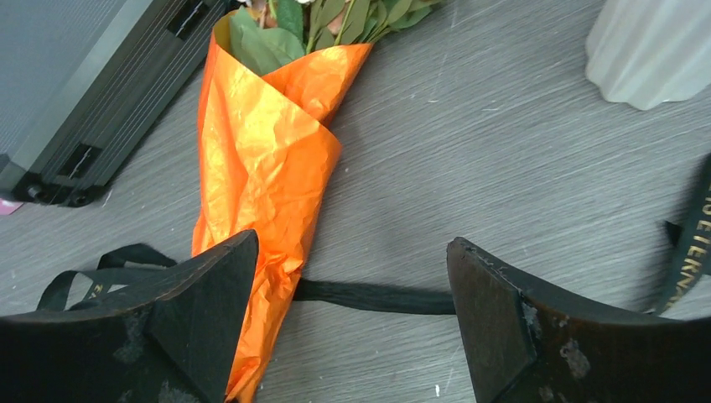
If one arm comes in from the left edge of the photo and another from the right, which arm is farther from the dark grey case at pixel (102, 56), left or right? right
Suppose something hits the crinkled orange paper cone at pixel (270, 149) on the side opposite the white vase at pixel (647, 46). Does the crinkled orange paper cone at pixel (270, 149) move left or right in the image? right
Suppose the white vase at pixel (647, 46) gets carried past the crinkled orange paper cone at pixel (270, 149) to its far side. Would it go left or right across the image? left
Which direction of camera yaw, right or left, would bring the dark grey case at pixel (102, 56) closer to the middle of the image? left
